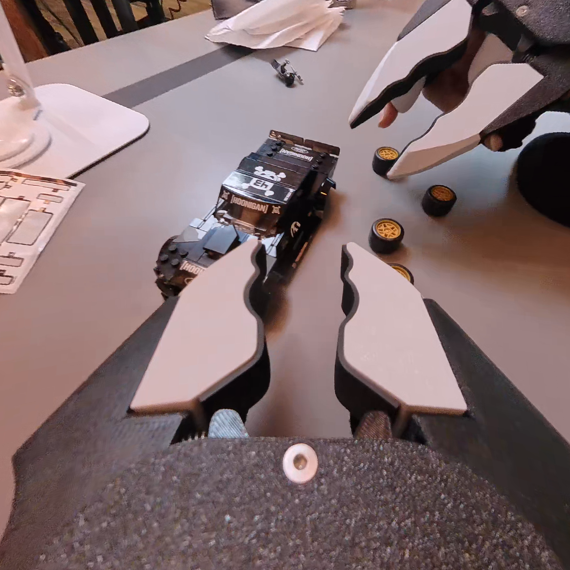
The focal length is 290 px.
How far off is the matte grey table @ (482, 312) from whoever took this picture (centimetres)?
Answer:
18 centimeters.
How far off is the black brick-built car @ (265, 210) from whoever took this picture (centimetres)?
Answer:
18 centimeters.
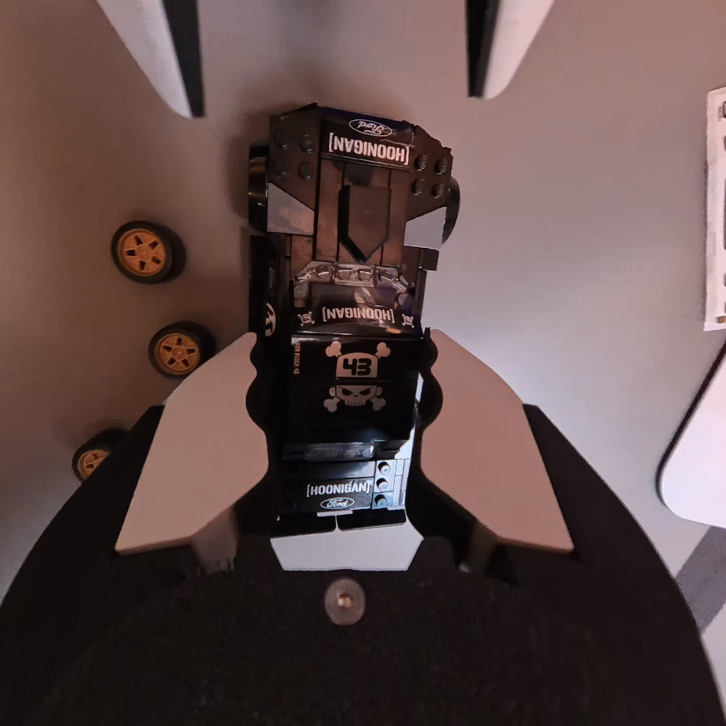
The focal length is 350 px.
How far off is the surface at (326, 486) from whoever took this picture (centimetres)?
Answer:
14 centimeters.
How far off is the grey table @ (559, 166) from whoever took this picture (centimetres)?
Answer:
16 centimeters.
